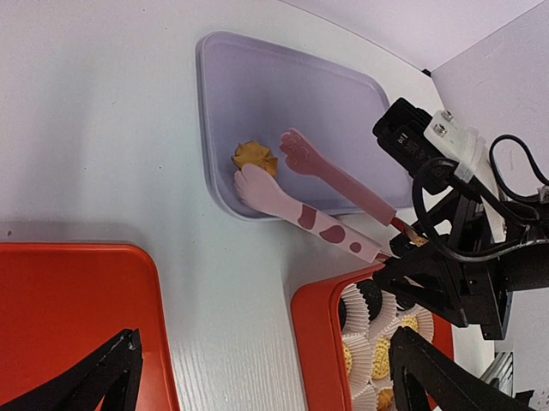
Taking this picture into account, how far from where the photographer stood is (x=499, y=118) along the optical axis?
510mm

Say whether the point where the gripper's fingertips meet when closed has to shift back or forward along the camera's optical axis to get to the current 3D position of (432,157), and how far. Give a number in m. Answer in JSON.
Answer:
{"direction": "forward", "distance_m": 0.041}

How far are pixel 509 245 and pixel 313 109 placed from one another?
277 mm

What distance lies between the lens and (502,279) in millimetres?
127

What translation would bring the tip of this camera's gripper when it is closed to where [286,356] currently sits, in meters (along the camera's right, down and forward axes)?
(0.018, 0.087, 0.142)

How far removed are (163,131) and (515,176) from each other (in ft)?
2.249

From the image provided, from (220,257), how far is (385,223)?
0.459 ft

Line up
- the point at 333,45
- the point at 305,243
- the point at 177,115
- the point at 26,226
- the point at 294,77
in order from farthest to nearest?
the point at 333,45, the point at 294,77, the point at 305,243, the point at 177,115, the point at 26,226

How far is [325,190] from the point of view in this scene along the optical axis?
1.023 ft

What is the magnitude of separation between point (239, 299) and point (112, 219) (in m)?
0.120

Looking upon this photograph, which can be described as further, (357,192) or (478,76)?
(478,76)

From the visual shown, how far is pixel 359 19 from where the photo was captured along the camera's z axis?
1.557 feet

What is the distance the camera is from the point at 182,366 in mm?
192

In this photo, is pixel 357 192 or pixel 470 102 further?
pixel 470 102

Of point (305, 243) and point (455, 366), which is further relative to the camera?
point (305, 243)

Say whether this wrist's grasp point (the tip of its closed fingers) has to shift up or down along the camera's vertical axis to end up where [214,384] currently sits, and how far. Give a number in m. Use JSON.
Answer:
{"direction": "down", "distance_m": 0.094}

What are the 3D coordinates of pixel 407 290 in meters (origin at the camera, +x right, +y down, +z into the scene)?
(0.101, 0.065, 0.186)

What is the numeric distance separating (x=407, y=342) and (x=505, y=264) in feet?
0.328

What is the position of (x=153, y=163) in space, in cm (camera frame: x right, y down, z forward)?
(-9.3, -3.0, 22.9)

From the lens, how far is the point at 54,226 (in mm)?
176

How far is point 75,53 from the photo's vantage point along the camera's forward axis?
0.215 m

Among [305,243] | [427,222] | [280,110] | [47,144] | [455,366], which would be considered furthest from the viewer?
[280,110]

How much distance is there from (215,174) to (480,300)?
8.47 inches

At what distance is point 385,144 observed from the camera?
14.8 cm

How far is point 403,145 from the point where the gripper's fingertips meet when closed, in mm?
120

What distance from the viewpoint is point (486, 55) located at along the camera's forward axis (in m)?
0.517

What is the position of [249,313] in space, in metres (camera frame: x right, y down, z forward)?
(-0.014, 0.095, 0.232)
